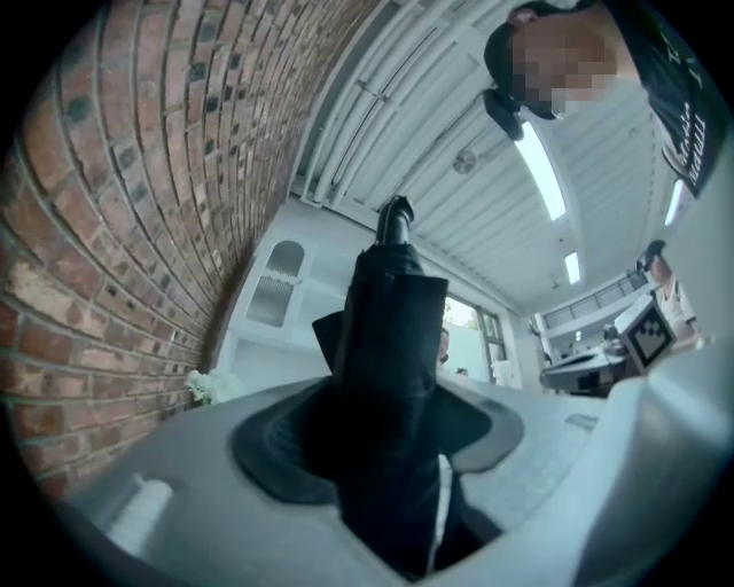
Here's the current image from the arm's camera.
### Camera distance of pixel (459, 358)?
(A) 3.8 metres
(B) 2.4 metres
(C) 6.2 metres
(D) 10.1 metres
(B) 2.4 metres

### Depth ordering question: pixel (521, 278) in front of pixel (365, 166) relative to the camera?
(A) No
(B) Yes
(A) No

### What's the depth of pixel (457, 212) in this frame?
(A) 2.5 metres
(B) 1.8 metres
(B) 1.8 metres

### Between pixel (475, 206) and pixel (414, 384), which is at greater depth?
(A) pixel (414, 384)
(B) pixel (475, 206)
(B) pixel (475, 206)

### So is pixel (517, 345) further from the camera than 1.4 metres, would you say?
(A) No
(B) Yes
(B) Yes

